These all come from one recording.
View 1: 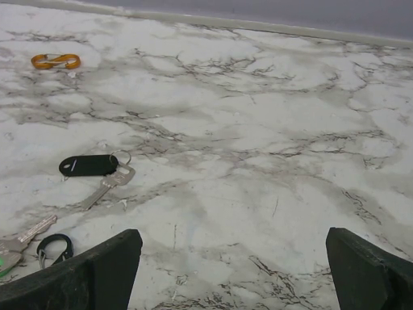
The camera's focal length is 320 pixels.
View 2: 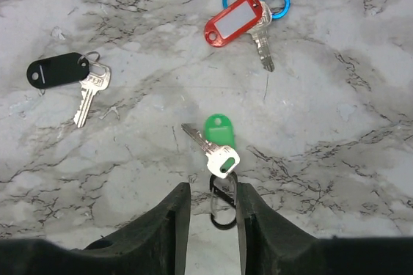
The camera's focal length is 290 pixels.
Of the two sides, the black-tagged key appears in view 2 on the left.
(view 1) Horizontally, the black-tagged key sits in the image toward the left.
